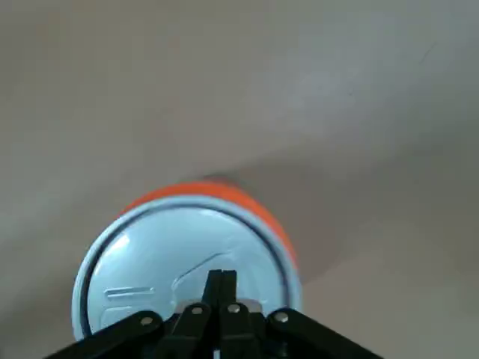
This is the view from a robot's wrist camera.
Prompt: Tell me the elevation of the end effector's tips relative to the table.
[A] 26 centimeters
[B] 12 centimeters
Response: A

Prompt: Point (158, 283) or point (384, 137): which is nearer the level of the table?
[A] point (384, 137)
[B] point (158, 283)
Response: A

